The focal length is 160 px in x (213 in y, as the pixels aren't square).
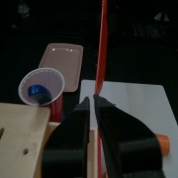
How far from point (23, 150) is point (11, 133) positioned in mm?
38

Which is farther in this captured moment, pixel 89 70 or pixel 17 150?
pixel 89 70

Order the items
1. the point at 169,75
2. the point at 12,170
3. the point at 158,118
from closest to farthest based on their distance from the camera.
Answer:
the point at 12,170, the point at 158,118, the point at 169,75

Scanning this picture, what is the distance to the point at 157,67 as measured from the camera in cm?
63.6

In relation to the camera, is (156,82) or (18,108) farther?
(156,82)

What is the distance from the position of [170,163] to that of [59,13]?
0.736 meters

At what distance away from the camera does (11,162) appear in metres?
0.254

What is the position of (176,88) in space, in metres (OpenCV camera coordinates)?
(0.319, -0.002, 0.567)

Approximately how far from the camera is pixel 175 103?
522mm

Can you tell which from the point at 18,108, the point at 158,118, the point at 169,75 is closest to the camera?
the point at 18,108

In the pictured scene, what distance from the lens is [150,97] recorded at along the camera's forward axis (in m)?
0.531

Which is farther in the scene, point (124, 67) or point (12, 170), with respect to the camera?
point (124, 67)

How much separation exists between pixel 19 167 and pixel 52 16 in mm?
730

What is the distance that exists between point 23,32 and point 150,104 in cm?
62.7

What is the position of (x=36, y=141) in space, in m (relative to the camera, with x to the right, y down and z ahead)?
(-0.092, 0.068, 0.277)

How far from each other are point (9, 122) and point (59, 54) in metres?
0.409

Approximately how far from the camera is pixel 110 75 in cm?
59.8

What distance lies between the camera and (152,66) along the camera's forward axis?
0.640m

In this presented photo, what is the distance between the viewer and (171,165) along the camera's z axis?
1.283 ft

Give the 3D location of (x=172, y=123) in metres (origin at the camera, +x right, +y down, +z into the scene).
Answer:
(0.250, 0.077, 0.470)

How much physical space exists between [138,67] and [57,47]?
35.7 centimetres

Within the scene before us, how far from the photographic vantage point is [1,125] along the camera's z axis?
0.959 feet

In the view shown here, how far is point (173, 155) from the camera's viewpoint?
408 millimetres
